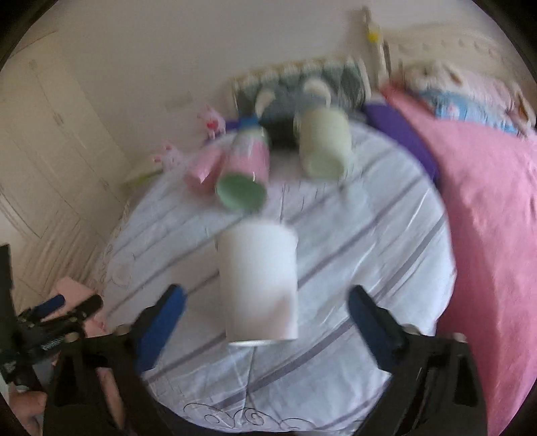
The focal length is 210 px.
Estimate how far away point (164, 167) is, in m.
0.671
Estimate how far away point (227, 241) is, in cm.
16.9
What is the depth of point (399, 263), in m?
0.166
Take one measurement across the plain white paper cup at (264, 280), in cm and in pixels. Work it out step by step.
Physical span ≈ 6.3 cm
Endpoints: (219, 281), (298, 280)
Span in the image = √((298 − 219)² + (281 − 280)²) = 79 px
